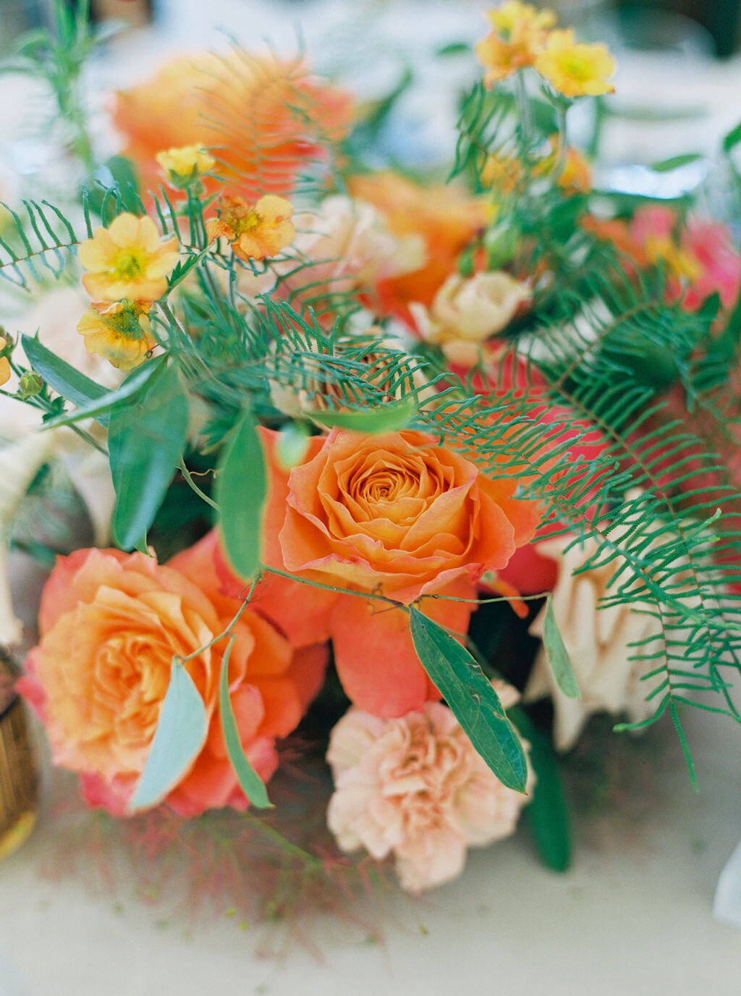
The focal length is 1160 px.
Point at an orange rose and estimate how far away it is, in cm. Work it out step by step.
Location: (384, 551)
Edge pixels: (319, 638), (447, 450)
Size in pixels = sqrt((447 - 319)^2 + (638 - 450)^2) = 227 px
Actual size: about 7.5 cm
Distance from the camera = focal length * actual size / size in pixels = 1160 * 7.5 / 227 = 38.3 cm
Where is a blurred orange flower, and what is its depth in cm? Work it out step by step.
Location: (234, 118)
Edge pixels: (113, 116), (349, 121)
Size in pixels = sqrt((349 - 113)^2 + (121 - 116)^2) = 236 px
Actual size: about 10.5 cm
Distance from the camera = focal length * actual size / size in pixels = 1160 * 10.5 / 236 = 51.6 cm
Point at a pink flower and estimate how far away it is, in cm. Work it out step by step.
Location: (417, 794)
Edge pixels: (331, 740), (496, 840)
Size in pixels = sqrt((496 - 331)^2 + (840 - 740)^2) = 193 px
Actual size: about 7.0 cm
Distance from the camera = focal length * actual size / size in pixels = 1160 * 7.0 / 193 = 42.1 cm
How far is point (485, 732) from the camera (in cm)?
36.5
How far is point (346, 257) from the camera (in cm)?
45.7
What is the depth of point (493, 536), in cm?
38.0
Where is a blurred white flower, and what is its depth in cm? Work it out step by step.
Location: (595, 644)
Edge pixels: (585, 541), (600, 710)
Size in pixels = sqrt((600 - 585)^2 + (710 - 541)^2) = 170 px
Actual size: about 6.4 cm
Distance from the camera = focal length * actual size / size in pixels = 1160 * 6.4 / 170 = 43.7 cm
